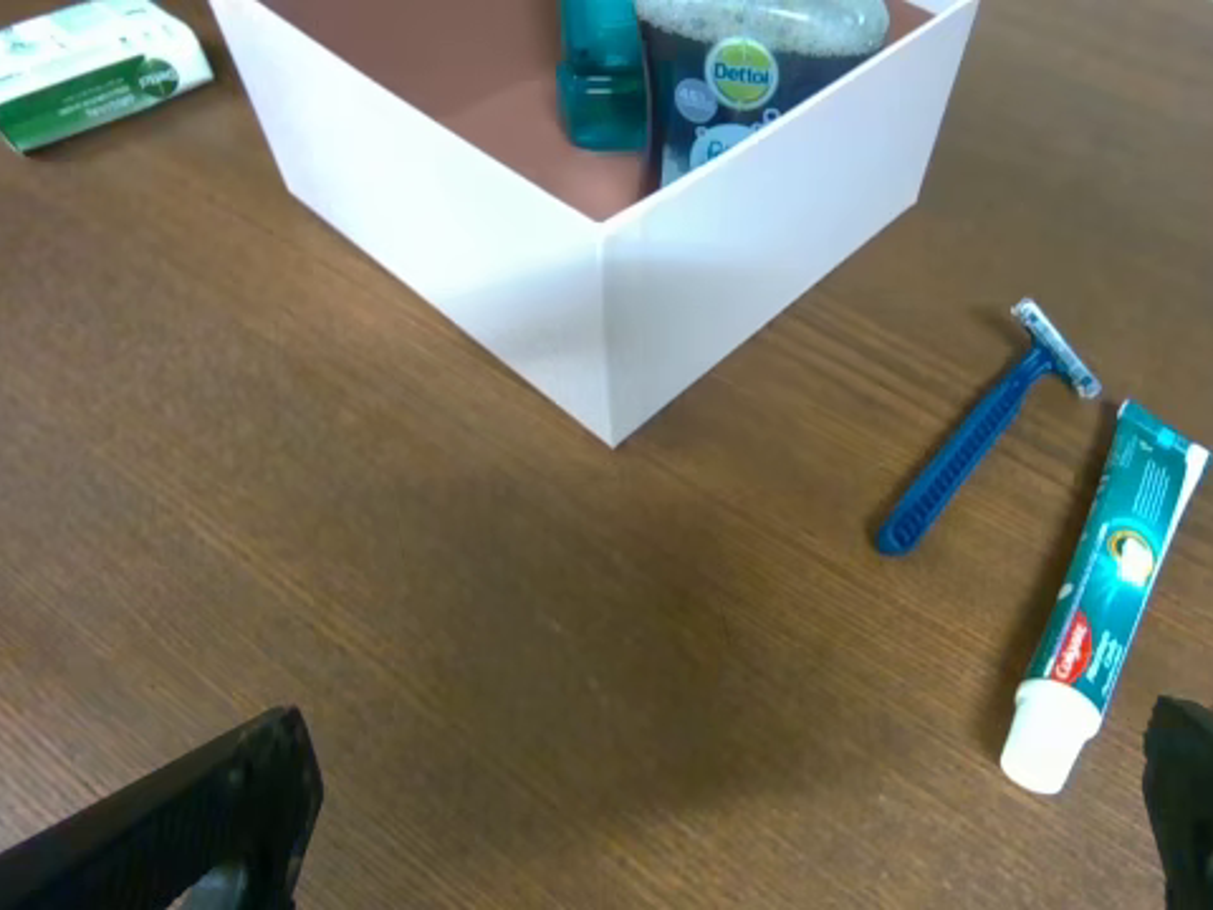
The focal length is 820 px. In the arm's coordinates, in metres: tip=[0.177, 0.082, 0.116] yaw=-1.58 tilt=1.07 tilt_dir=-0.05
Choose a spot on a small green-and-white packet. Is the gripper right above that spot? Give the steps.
Small green-and-white packet: pixel (74, 64)
Where the gripper would land: below the image
Offset right in the image ≈ -0.265 m
Offset up in the image ≈ 0.307 m
Image right, in the arm's axes = (cos(yaw), sin(yaw)) = (cos(-1.58), sin(-1.58)) = (-0.009, -1.000)
Image up, in the arm's axes = (-sin(yaw), cos(yaw)) = (1.000, -0.009)
Move = offset right × image right + offset up × image up = -0.265 × (-0.009, -1.000) + 0.307 × (1.000, -0.009) = (0.309, 0.262) m
Target = tip + move = (0.177, 0.082) + (0.309, 0.262) = (0.486, 0.344) m
Length of the move = √(0.309² + 0.262²) = 0.405 m
Lined up (within 0.02 m)? 0.405 ≥ 0.02, so no
